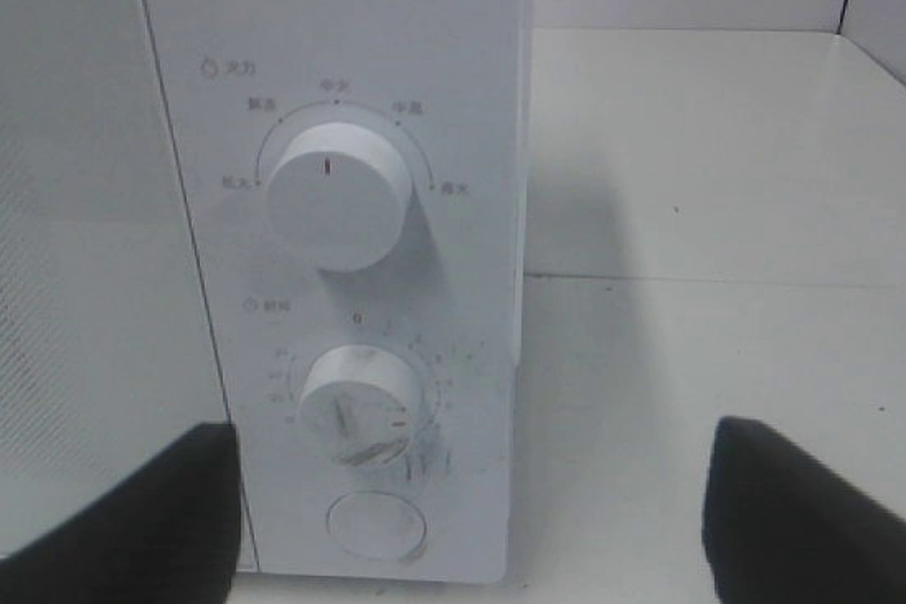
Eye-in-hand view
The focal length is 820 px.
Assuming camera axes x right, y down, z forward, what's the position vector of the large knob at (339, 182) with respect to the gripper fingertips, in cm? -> (-3.4, -5.2, 8.7)
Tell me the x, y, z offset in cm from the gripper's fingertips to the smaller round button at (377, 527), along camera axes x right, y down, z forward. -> (-3.5, 6.2, 17.5)
